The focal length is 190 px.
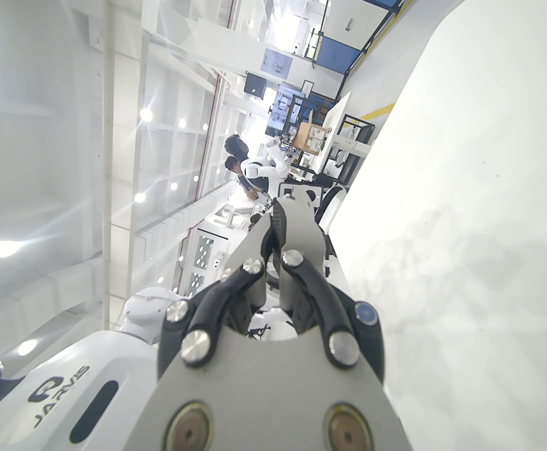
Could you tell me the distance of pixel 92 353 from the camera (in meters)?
0.344

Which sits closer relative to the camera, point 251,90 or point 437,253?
point 437,253

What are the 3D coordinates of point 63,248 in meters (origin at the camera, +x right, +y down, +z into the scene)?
(-3.287, 0.542, 2.813)

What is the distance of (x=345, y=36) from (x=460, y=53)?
433.6 centimetres

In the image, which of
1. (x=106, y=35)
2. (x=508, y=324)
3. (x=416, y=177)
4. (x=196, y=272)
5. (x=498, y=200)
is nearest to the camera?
(x=508, y=324)

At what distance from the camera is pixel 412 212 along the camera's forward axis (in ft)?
1.022

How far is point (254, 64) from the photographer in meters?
3.157

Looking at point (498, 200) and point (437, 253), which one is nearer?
point (498, 200)

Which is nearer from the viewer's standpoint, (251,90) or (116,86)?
(116,86)

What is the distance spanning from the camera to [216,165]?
5.399m

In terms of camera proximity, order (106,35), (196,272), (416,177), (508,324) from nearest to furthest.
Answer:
(508,324) < (416,177) < (106,35) < (196,272)

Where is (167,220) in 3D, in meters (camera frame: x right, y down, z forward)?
(-2.684, 0.192, 4.308)

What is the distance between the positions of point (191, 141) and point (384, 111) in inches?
160.20

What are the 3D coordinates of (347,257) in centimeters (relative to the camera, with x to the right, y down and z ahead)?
(15.6, 11.5, 48.4)

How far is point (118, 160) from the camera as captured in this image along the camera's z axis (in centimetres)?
288.7

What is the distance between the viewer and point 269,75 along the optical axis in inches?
134.91

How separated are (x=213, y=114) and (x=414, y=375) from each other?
5.250 meters

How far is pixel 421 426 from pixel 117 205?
413.1cm

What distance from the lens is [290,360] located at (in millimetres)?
56

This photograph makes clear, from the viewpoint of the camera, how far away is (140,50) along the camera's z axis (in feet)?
7.910

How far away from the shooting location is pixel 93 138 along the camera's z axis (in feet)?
8.781

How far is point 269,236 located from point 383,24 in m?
4.453

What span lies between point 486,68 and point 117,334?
795 millimetres
